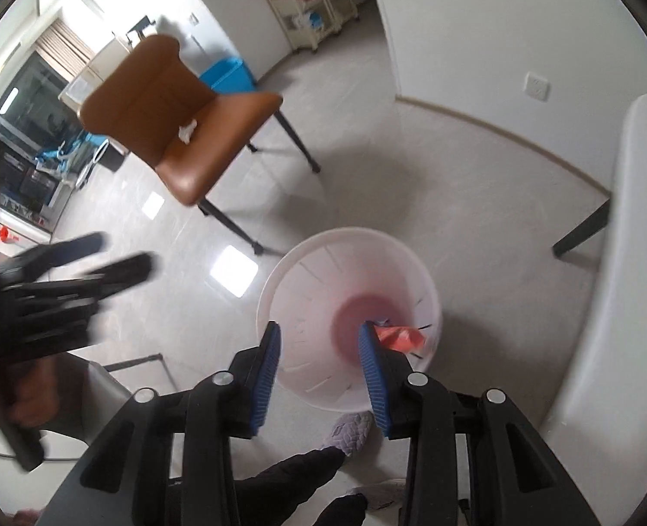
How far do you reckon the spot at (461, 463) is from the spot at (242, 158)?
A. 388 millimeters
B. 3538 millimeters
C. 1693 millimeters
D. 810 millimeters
C. 1693 millimeters
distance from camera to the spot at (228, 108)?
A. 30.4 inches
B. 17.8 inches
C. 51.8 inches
A. 30.4 inches
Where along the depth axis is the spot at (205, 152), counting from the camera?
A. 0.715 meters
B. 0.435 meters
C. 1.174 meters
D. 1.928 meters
A. 0.715 meters
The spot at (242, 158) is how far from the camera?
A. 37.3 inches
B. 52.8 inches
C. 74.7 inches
B. 52.8 inches
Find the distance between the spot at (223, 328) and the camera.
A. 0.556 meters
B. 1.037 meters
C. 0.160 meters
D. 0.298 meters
B. 1.037 meters
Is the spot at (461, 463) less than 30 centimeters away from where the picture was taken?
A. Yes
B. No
B. No
